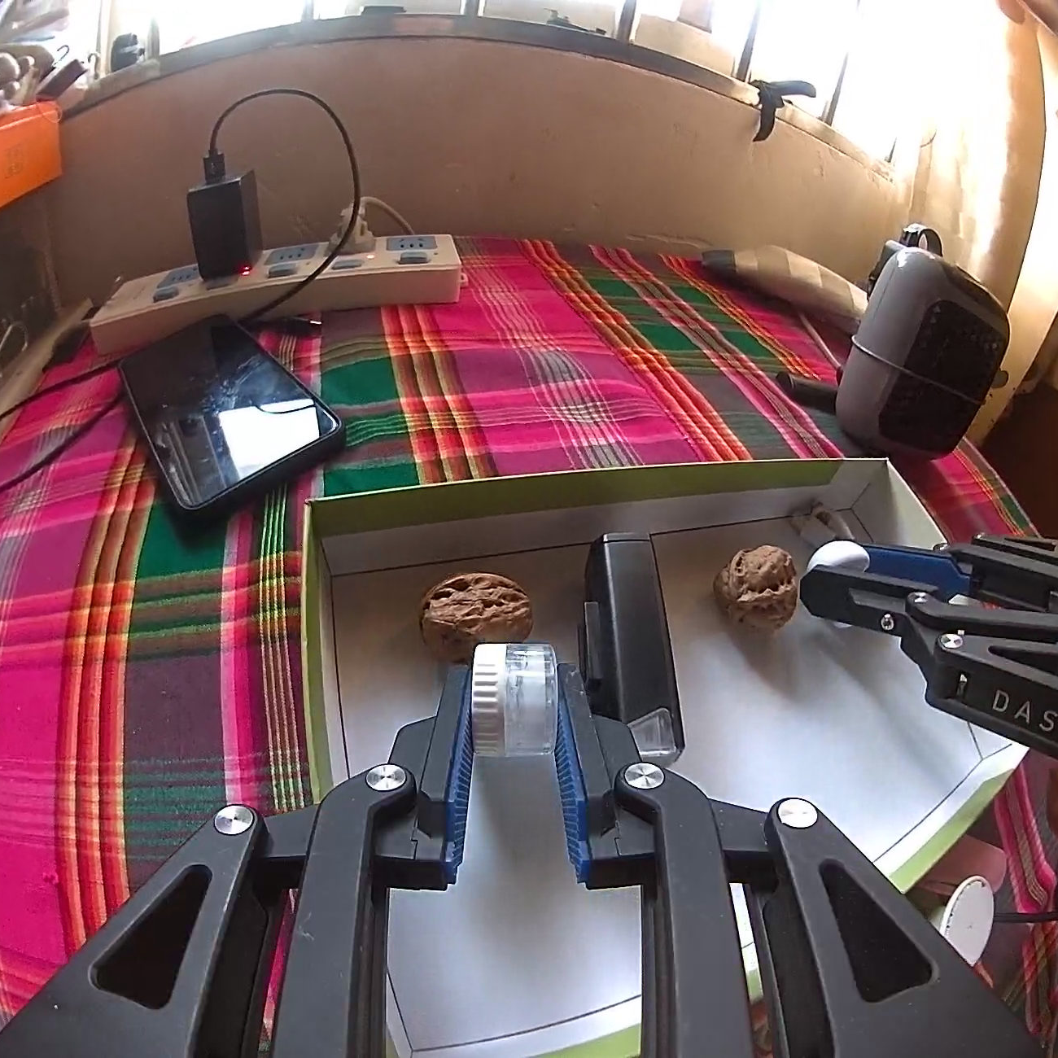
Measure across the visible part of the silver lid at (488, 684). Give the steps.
Real span ≈ 2.7 cm
Endpoints: (488, 644), (488, 754)
Apparent span = 754 - 644 = 110 px
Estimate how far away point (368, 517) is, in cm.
13.8
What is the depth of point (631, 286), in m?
0.351
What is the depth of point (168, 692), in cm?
12.4
